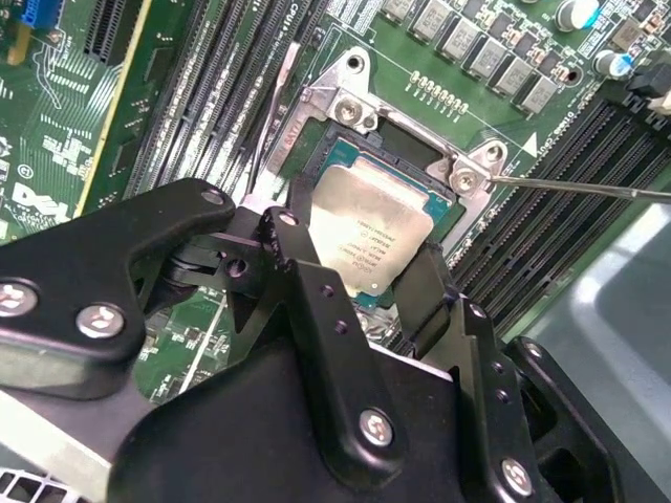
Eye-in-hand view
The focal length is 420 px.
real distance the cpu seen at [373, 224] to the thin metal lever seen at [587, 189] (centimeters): 6.3
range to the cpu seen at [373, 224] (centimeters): 14.1
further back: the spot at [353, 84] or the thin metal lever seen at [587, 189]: spot at [353, 84]
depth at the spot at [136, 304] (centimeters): 6.6
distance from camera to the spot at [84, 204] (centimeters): 11.7
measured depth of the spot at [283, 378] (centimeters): 7.0
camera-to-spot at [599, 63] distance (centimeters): 12.9
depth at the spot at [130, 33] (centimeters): 12.4
